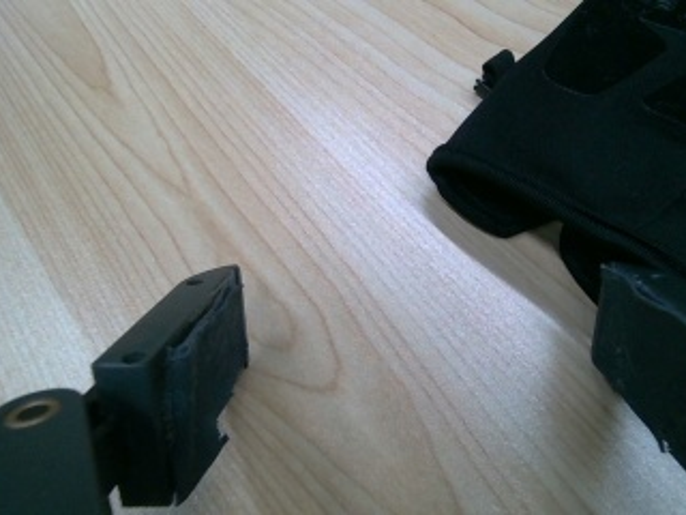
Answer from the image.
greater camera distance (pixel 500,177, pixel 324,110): pixel 324,110
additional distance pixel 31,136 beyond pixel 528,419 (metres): 0.048
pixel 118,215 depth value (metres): 0.124
